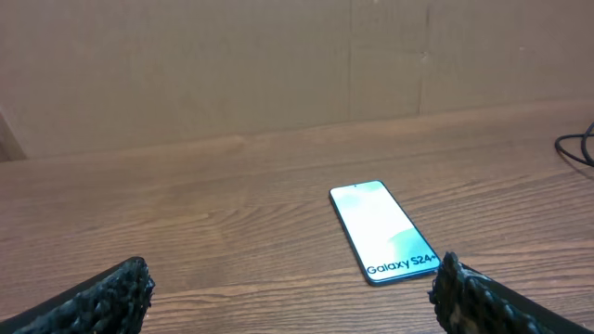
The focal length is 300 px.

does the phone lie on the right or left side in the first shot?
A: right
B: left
A
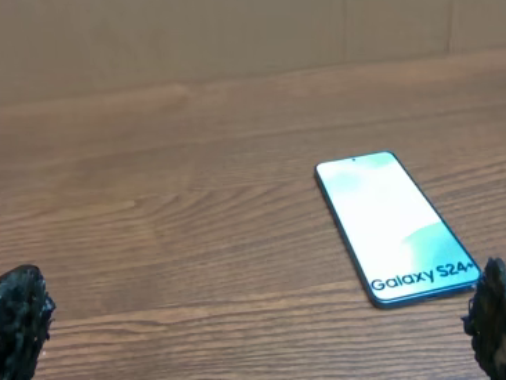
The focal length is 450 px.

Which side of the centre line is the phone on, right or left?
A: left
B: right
B
